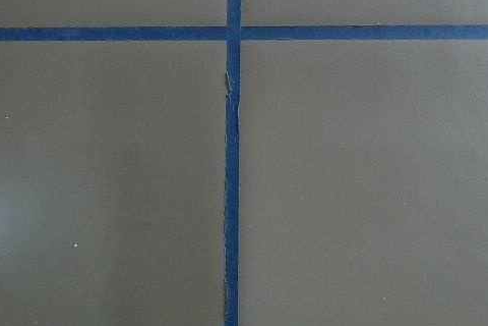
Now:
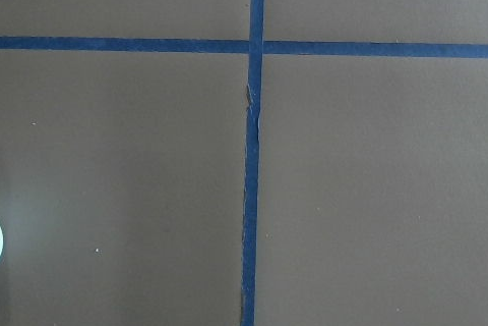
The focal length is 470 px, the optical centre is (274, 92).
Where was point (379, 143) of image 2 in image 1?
[363, 129]
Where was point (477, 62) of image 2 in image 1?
[462, 44]
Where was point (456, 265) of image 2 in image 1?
[444, 252]
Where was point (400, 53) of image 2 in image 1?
[382, 36]
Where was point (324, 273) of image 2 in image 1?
[309, 264]
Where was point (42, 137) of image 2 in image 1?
[15, 131]
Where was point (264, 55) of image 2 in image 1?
[243, 41]
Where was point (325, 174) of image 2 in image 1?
[308, 163]
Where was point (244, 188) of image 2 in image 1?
[225, 179]
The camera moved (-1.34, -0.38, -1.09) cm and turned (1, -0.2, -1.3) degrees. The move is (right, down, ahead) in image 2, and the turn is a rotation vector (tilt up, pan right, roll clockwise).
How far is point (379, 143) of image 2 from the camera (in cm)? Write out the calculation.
Same point in image 1: (363, 129)
Lens distortion: small
Without the rotation = (363, 129) rotated by (-1, 0.2, 1.3) degrees = (364, 139)
Disparity in x = 364 - 379 = -15 px
Pixels from centre = 364 - 274 = 90 px
Depth = (focal length * move right - pixels from centre * move ahead) / disparity = (470 * (-1.34) - 90 * (-1.09)) / (-15) = (-629.8 - (-98.1)) / (-15) = -531.7 / (-15) = 35.4 cm
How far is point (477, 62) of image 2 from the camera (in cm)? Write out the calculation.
Same point in image 1: (462, 44)
Lens distortion: small
Without the rotation = (462, 44) rotated by (-1, 0.2, 1.3) degrees = (465, 57)
Disparity in x = 465 - 477 = -12 px
Pixels from centre = 465 - 274 = 191 px
Depth = (focal length * move right - pixels from centre * move ahead) / disparity = (470 * (-1.34) - 191 * (-1.09)) / (-12) = (-629.8 - (-208.19)) / (-12) = -421.61 / (-12) = 35.1 cm
